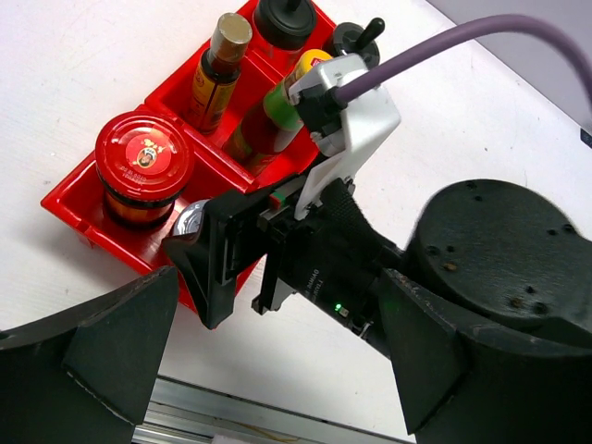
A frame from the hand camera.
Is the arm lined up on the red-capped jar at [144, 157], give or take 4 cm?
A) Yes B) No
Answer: B)
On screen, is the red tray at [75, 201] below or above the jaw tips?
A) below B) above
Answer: B)
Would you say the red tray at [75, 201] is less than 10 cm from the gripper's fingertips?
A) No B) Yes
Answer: A)
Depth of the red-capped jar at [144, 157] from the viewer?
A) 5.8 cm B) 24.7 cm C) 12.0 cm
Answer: B)
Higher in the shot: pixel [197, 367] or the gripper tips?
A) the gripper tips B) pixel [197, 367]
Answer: A)
